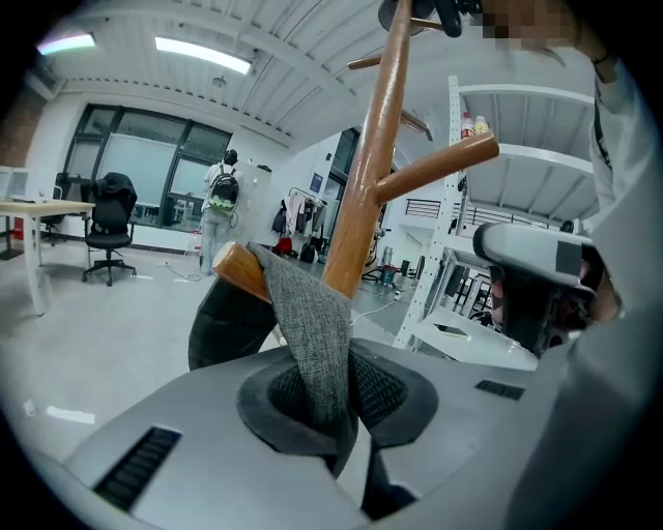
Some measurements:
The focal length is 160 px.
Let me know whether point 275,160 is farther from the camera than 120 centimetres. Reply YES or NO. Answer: YES
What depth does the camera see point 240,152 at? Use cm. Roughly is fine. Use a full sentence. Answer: The depth of point 240,152 is 236 centimetres.
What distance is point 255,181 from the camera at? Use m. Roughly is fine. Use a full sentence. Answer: In this image, the depth of point 255,181 is roughly 2.40 metres.
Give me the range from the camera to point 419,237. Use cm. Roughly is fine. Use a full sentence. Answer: Seen from the camera, point 419,237 lies at a depth of 641 centimetres.
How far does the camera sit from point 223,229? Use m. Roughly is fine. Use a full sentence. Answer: From the viewpoint of this photo, point 223,229 is 1.86 metres away.
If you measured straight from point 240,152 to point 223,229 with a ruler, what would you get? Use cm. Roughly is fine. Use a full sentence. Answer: Measured in 3D, the distance from point 240,152 to point 223,229 is 174 centimetres.
